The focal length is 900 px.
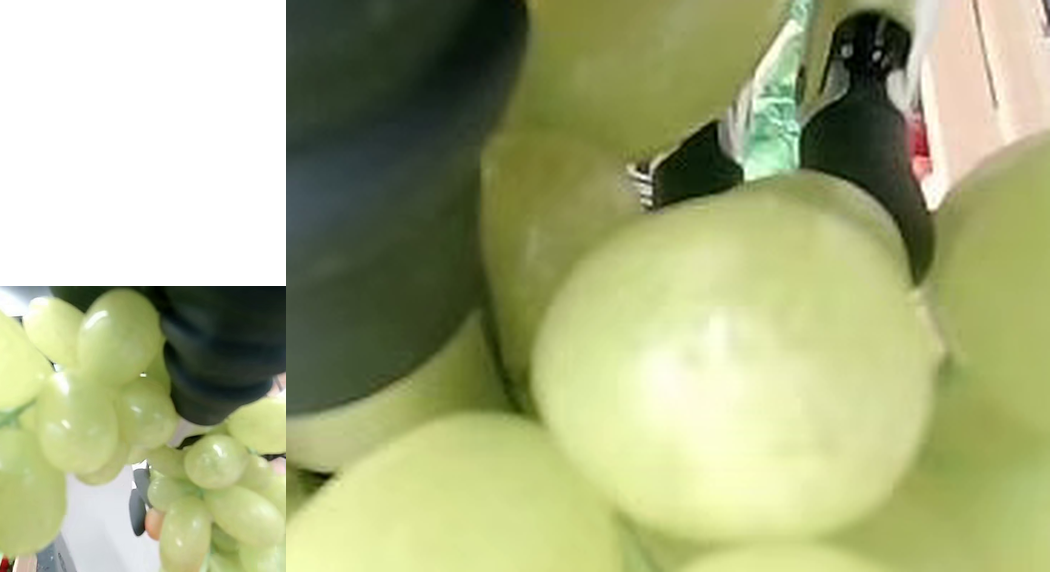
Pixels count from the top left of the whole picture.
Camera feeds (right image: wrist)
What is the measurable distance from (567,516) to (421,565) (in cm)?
1.2

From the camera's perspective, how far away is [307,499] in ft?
0.223

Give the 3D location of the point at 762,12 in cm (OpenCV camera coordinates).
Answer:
(0.9, -2.8, 9.5)

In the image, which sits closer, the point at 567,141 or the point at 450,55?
the point at 450,55

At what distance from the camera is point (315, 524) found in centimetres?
6.4

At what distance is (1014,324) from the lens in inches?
3.30

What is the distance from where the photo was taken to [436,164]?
5.4 centimetres

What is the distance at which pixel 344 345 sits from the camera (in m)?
0.060

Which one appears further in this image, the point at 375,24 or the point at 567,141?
the point at 567,141

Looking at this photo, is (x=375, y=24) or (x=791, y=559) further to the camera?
(x=791, y=559)

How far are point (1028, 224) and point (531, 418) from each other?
47 mm

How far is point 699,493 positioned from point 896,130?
0.242 feet

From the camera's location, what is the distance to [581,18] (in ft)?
0.285

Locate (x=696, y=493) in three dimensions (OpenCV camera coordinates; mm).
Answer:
(2, 15, 64)

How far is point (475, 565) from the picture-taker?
0.062 meters

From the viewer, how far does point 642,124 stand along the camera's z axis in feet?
0.303
